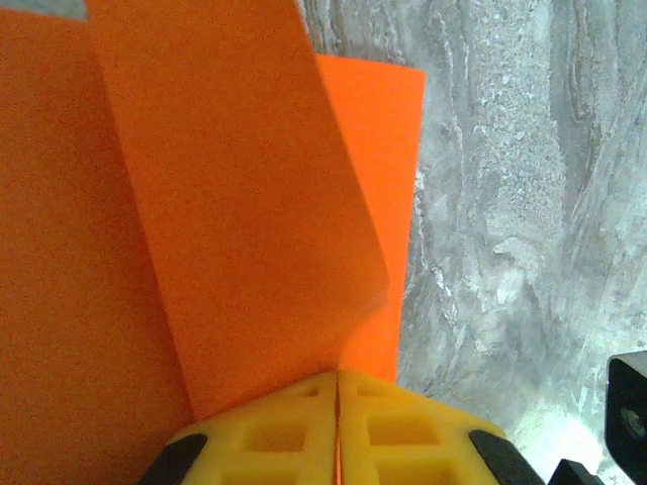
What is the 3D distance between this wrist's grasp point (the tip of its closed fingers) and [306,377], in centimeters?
1.2

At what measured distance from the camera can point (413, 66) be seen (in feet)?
0.290

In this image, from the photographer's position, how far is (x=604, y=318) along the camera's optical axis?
0.305 m

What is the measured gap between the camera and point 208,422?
0.220ft

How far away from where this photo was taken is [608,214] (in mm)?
239

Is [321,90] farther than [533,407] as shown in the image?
No

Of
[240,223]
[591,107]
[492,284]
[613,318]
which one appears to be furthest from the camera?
[613,318]

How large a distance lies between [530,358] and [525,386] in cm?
1.7

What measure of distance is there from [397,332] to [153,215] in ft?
0.242

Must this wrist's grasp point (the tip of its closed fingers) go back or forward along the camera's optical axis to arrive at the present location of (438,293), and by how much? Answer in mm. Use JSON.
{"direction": "forward", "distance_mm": 26}

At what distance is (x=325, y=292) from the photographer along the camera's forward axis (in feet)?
0.254

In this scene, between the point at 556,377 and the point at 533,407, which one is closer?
the point at 533,407

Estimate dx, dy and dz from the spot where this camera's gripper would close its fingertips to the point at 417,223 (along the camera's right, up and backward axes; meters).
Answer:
(0.022, 0.040, -0.010)

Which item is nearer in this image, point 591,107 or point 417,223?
point 417,223

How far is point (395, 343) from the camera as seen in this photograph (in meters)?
0.107

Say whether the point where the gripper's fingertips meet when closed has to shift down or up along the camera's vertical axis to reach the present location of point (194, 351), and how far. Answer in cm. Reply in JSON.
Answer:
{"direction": "up", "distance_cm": 1.8}

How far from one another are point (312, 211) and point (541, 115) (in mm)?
114

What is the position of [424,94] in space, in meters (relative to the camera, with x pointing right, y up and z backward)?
(0.023, 0.035, -0.093)

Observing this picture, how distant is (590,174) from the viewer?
0.197m

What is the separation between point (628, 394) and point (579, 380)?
0.199m

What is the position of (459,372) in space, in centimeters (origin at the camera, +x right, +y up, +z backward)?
(4.7, -4.7, -14.2)

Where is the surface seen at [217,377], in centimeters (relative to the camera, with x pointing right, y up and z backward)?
(-1.9, -2.3, -6.7)

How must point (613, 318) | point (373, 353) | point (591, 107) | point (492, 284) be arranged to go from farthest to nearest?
point (613, 318) → point (591, 107) → point (492, 284) → point (373, 353)

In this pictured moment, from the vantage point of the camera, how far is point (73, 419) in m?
0.055

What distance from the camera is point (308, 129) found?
0.215ft

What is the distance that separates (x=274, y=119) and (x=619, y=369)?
0.137m

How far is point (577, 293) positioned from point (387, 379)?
18.0 centimetres
